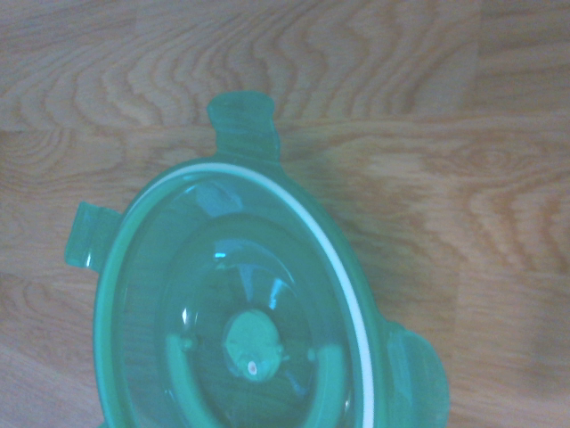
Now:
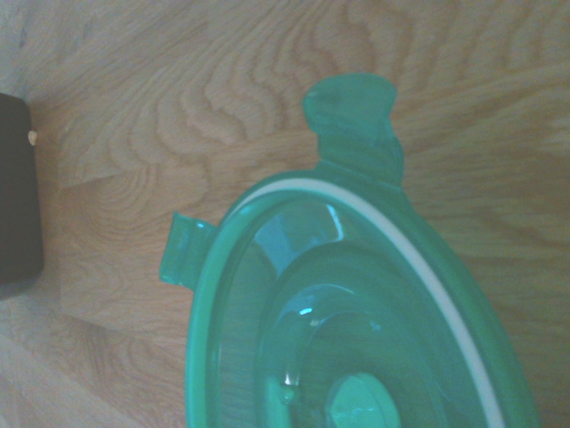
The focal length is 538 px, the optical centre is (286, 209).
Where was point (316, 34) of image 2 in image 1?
[228, 57]
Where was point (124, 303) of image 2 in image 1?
[23, 248]
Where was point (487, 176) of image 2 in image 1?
[331, 185]
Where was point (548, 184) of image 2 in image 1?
[365, 195]
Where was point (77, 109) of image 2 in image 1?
out of view
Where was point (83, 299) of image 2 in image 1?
out of view
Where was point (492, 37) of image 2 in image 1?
[345, 94]
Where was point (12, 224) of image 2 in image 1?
out of view
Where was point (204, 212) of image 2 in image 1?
[116, 178]
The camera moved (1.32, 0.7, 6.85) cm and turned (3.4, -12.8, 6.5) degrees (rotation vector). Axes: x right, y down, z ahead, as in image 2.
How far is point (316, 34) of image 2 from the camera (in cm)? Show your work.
Match in image 1: (228, 57)
Lens distortion: small
With the camera's turn undone = (228, 57) rotated by (-3.4, 12.8, -6.5) degrees = (334, 92)
Shift in y = 92 - 34 = 58 px
Pixels from centre = 92 - 209 = -117 px
Depth = (focal length * move down - pixels from centre * move ahead) / shift = (538 * 0.7 - (-117) * 6.85) / 58 = (376.6 - (-801.45)) / 58 = 1178.05 / 58 = 20.3 cm
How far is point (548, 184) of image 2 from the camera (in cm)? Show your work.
Match in image 1: (365, 195)
Lens distortion: small
With the camera's turn undone = (365, 195) rotated by (-3.4, 12.8, -6.5) degrees = (493, 211)
Shift in x = 493 - 548 = -55 px
Pixels from centre = 493 - 286 = 207 px
Depth = (focal length * move right - pixels from centre * move ahead) / shift = (538 * 1.32 - 207 * 6.85) / (-55) = (710.16 - 1417.95) / (-55) = -707.79 / (-55) = 12.9 cm
